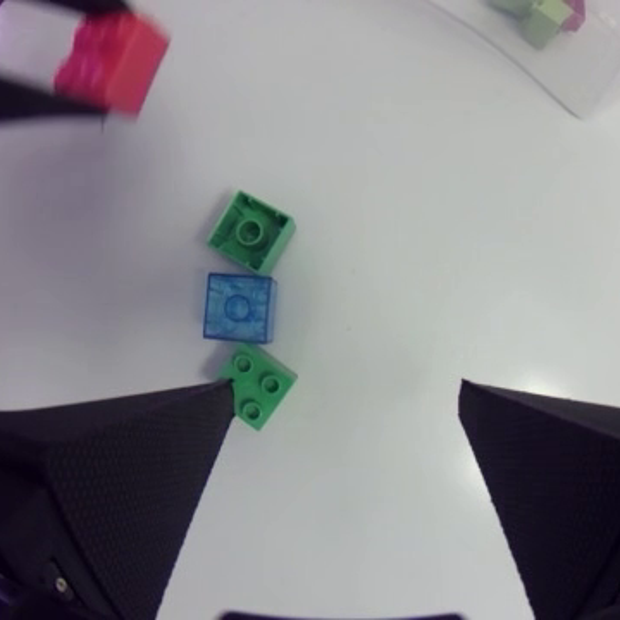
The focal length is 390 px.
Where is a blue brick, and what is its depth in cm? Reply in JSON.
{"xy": [238, 319], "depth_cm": 18.0}
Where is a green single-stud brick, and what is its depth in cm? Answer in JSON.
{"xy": [254, 231], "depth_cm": 19.4}
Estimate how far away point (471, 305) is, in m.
0.20
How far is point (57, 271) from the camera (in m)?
0.20
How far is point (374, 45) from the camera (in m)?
0.22
